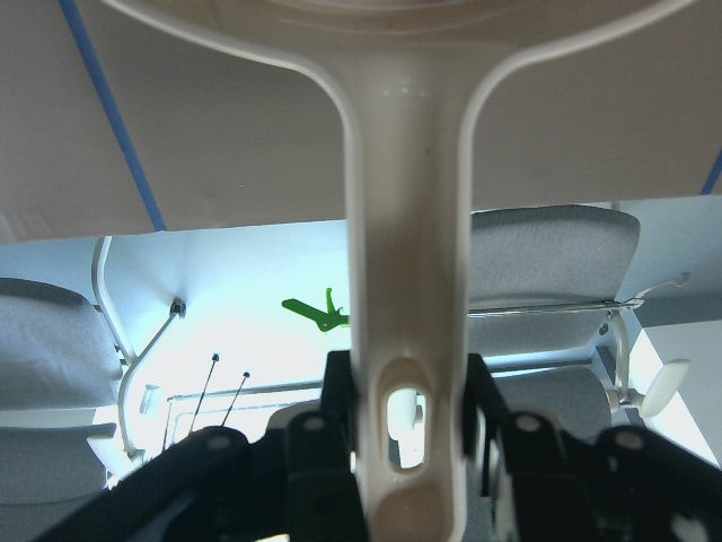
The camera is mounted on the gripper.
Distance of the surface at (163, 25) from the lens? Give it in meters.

about 0.135m

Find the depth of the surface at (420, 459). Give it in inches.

about 6.0in

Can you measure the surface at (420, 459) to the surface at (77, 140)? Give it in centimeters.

about 34.8cm

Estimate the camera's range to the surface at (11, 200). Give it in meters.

about 0.400m

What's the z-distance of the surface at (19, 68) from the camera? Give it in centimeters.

about 34.0cm

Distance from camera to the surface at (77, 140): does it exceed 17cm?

yes

